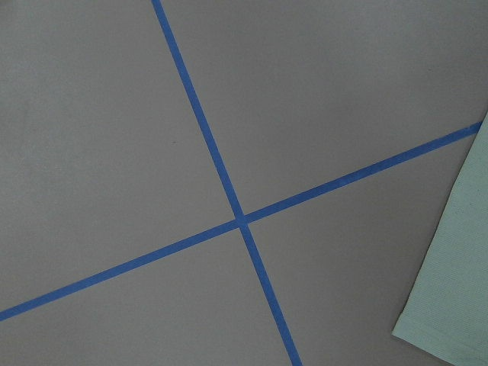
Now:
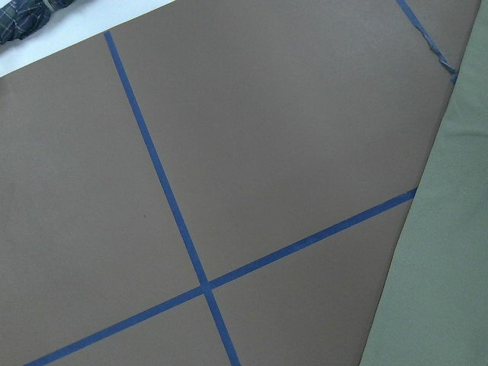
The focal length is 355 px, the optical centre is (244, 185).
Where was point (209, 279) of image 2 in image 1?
[245, 213]
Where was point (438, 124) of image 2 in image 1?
out of view
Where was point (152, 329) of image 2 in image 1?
[183, 262]
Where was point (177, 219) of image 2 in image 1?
[210, 147]
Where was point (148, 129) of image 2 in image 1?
[177, 44]
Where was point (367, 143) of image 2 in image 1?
[429, 68]
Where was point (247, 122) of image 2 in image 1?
[292, 39]
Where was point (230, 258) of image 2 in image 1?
[269, 191]
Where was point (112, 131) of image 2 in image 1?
[136, 45]
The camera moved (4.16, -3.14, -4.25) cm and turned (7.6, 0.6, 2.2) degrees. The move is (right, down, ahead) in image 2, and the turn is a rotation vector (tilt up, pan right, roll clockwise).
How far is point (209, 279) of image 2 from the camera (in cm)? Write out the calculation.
Match in image 1: (245, 213)
Lens distortion: small
Without the rotation = (245, 213) rotated by (-7.6, -0.6, -2.2) degrees = (243, 261)
Disparity in x = 243 − 209 = 34 px
Pixels from centre = 243 − 244 = -1 px
Depth = (focal length × move right − pixels from centre × move ahead) / disparity = (355 × 4.16 − (-1) × (-4.25)) / 34 = (1476.8 − 4.25) / 34 = 1472.55 / 34 = 43.3 cm
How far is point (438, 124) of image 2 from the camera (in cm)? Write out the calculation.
Match in image 1: out of view, so can't triangulate
Depth ≈ 45.0 cm
